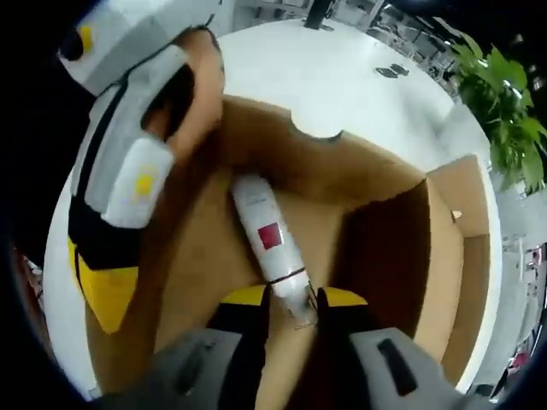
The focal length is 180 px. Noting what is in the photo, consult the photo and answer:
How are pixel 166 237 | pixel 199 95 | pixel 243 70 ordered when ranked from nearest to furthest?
pixel 199 95, pixel 166 237, pixel 243 70

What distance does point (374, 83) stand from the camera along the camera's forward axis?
315 mm

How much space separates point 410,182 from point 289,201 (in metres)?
0.10

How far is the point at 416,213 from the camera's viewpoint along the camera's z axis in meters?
0.09

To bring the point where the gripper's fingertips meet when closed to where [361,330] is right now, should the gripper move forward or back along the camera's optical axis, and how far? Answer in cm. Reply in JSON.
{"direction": "back", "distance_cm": 6.8}

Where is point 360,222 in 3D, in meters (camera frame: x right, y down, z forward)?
(0.066, 0.012, 0.150)

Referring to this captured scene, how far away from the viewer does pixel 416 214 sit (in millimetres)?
90

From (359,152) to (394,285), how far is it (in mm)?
82

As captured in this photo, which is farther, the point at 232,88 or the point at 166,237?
the point at 232,88

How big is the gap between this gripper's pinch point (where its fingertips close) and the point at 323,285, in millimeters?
31

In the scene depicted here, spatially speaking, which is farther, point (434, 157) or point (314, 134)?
point (434, 157)

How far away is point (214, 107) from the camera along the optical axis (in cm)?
7.5

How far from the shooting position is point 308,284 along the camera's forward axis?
0.405 feet

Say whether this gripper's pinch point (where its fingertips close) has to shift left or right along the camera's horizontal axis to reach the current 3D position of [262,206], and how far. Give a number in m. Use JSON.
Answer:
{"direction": "left", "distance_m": 0.028}

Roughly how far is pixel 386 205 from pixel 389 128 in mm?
216

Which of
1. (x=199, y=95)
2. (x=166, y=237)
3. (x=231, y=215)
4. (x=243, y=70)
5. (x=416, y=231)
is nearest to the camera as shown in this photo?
(x=199, y=95)

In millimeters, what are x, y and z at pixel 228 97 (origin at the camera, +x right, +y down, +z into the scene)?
(-31, -61, 82)

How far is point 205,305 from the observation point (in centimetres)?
12.3

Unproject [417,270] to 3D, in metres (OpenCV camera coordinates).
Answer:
(0.072, 0.034, 0.075)

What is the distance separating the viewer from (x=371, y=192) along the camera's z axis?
12.2 cm

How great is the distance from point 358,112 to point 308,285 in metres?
0.27

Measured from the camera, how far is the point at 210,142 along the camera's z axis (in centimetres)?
11.7

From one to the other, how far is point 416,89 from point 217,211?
0.74 meters

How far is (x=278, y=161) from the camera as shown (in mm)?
126

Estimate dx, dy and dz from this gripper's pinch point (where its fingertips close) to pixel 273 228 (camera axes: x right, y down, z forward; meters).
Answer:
(-0.020, -0.041, 0.001)

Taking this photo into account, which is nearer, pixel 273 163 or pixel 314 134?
pixel 273 163

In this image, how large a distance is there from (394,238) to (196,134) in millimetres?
130
